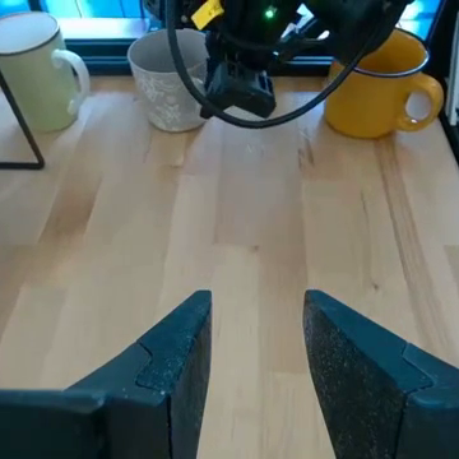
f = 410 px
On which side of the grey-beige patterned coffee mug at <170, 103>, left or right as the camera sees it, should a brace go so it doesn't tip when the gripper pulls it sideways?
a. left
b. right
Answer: b.
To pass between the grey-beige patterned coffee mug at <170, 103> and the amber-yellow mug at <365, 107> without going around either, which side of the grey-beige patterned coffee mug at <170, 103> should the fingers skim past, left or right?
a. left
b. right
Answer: b.
